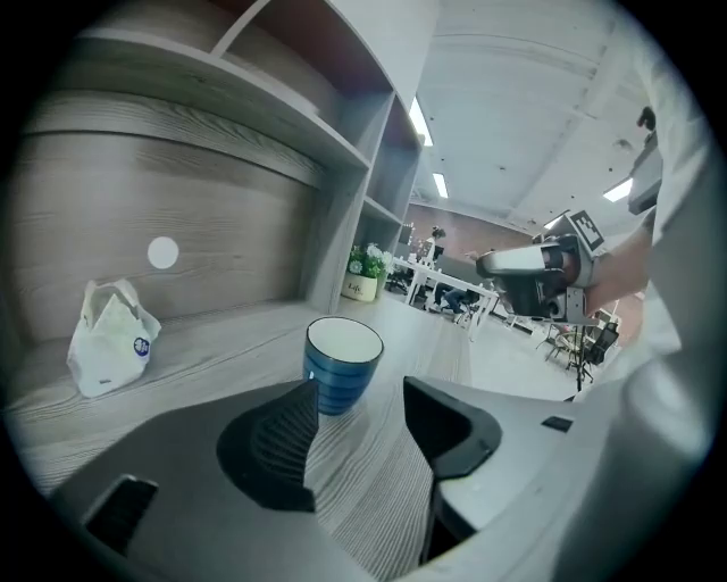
Measured from the camera, the cup at [341, 362] is 132 mm away.
Measured from the camera, the spot at pixel [374, 358] is 147 mm away.
The camera is separated from the spot at pixel [327, 281] by 391 mm.
The scene depth at the spot at pixel [398, 263] is 2661 mm.
The real-world distance between the spot at pixel [374, 358] and the cup at [341, 362] is approximately 31 mm.
